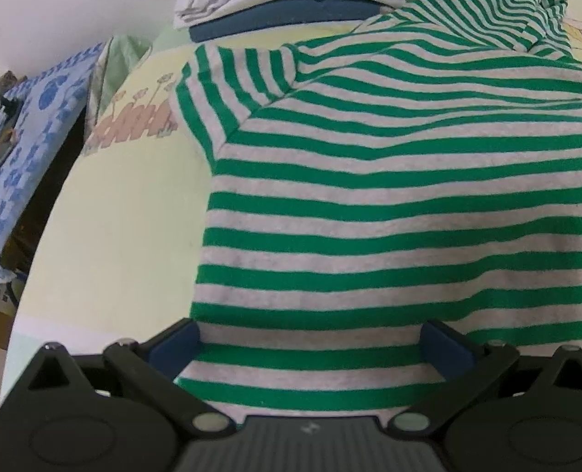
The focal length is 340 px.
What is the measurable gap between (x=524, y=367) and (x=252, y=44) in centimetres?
33.9

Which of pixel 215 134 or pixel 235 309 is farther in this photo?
pixel 215 134

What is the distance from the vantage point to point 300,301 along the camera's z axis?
0.164m

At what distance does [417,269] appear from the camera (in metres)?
0.160

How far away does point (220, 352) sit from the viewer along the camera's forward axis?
0.156 metres

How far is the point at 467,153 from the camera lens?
177 mm

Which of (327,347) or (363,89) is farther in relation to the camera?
(363,89)

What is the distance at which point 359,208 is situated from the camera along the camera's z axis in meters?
0.181

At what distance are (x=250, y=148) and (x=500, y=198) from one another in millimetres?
141

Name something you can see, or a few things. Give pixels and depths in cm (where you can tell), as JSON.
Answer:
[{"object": "pale yellow cartoon blanket", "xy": [129, 233], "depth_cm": 22.1}, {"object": "blue patterned box", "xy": [28, 142]}]

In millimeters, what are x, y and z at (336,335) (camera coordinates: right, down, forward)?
(21, 47, 155)

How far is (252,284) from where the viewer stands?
167mm

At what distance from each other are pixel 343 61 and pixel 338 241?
0.150 m

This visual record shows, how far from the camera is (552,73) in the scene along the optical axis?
0.588 feet

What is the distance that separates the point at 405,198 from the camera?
7.03 inches

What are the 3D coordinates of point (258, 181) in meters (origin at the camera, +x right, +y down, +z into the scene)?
(-0.017, -0.029, 0.180)

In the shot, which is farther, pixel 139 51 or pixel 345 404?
pixel 139 51

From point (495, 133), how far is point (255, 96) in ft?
0.506
